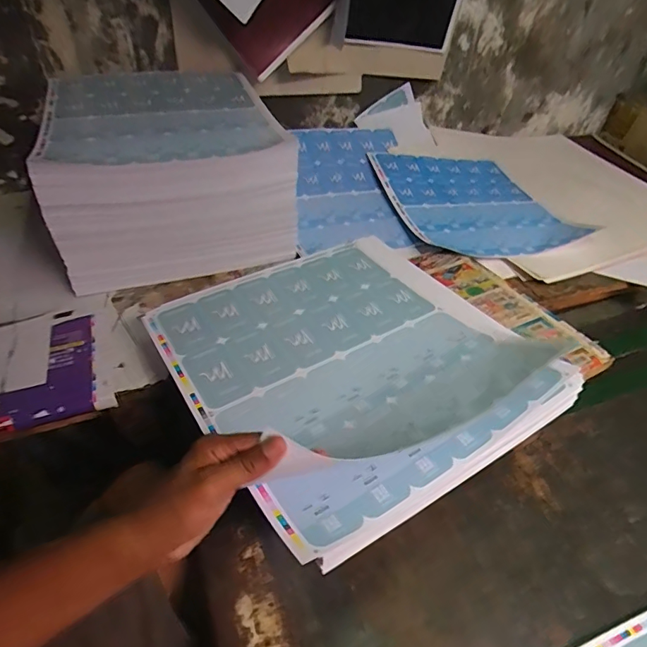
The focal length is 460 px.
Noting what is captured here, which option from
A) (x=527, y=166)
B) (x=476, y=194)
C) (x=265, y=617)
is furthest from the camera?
(x=527, y=166)

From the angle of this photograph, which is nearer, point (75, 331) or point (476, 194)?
point (75, 331)

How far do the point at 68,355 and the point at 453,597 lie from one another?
23.20 inches

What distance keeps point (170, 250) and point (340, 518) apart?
0.514m

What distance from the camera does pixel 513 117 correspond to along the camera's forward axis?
1.255m

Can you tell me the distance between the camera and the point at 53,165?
24.66 inches

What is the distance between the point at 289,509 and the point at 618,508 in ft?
1.563

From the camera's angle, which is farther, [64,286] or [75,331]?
[64,286]

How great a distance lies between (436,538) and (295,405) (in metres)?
0.260

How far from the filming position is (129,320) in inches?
27.49

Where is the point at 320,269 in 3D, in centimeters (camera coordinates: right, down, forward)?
(-0.4, -8.1, 69.2)

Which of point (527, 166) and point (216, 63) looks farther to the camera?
point (527, 166)

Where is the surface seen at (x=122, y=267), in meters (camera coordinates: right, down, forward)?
(-0.318, -0.089, 0.734)

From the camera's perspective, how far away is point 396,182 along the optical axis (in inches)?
39.62

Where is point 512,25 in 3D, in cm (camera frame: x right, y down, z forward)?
(43.8, -68.9, 107.5)

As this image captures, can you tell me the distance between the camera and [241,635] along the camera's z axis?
47.9cm

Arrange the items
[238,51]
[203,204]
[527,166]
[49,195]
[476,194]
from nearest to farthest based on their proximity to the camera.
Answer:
1. [49,195]
2. [203,204]
3. [238,51]
4. [476,194]
5. [527,166]

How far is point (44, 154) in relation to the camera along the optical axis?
656mm

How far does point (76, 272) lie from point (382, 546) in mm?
590

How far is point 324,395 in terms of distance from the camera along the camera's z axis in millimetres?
506

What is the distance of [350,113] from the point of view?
3.544ft

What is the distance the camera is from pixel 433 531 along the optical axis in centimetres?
58.0

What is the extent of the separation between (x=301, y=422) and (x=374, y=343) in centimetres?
15.2
